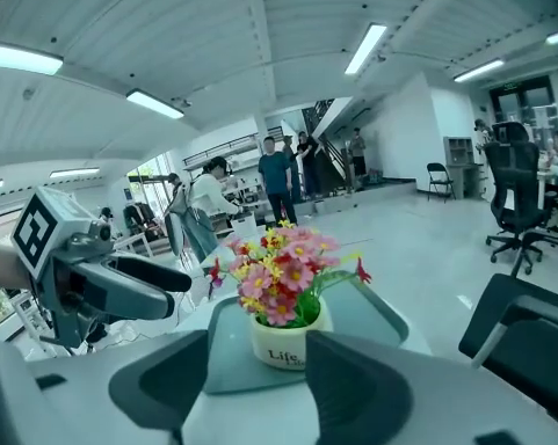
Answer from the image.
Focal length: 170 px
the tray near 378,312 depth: 0.3 metres.
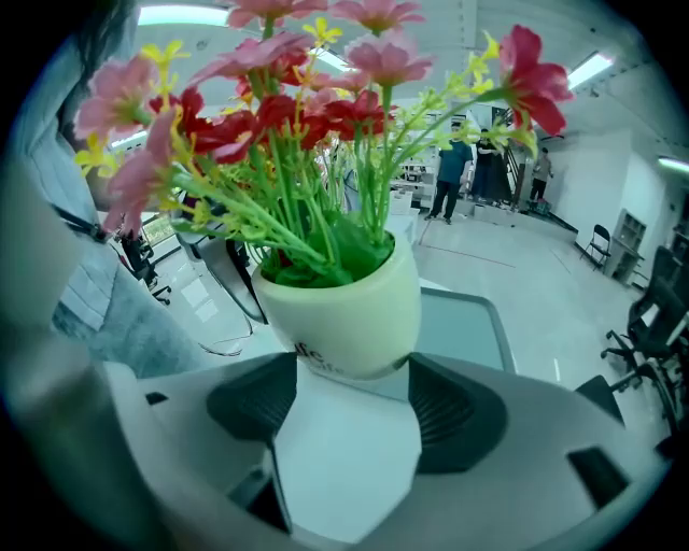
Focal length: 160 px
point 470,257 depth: 1.8 metres.
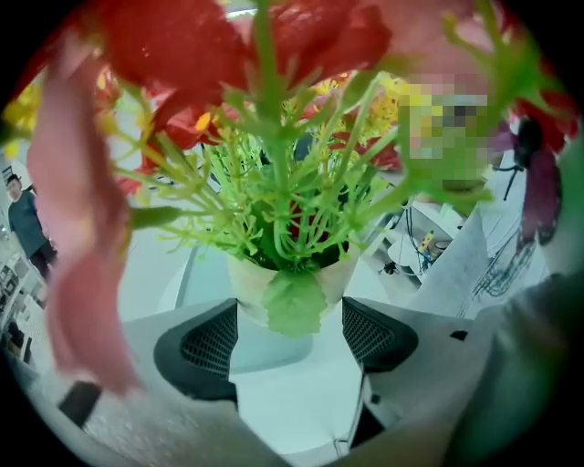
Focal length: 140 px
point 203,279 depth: 0.3 metres.
